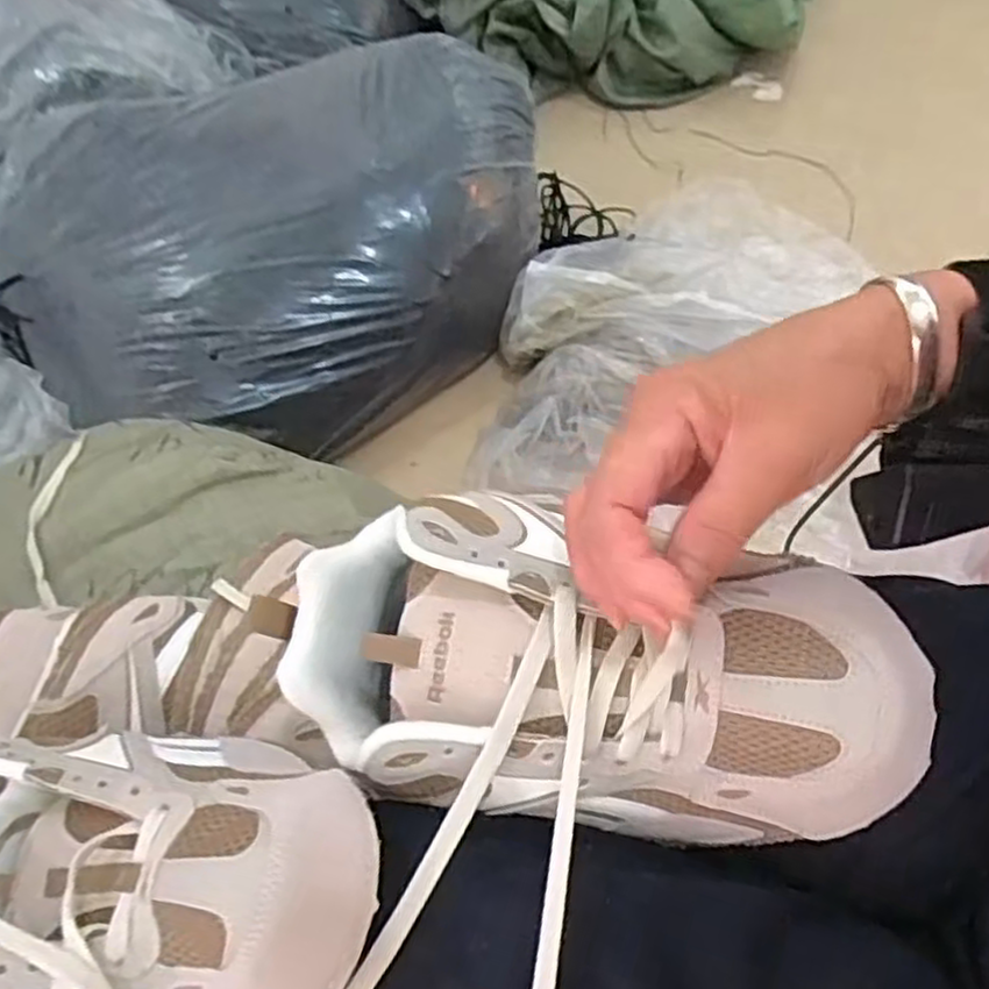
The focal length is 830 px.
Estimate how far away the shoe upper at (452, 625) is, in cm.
32.2
